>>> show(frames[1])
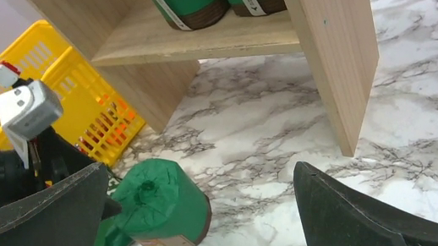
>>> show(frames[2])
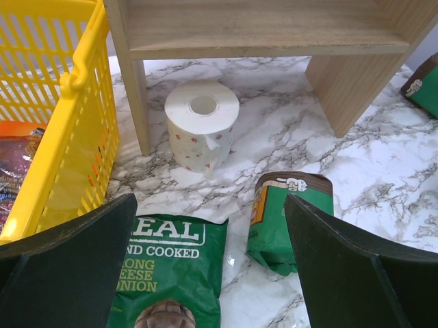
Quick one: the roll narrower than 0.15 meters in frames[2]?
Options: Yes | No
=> Yes
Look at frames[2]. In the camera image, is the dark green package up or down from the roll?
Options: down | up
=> down
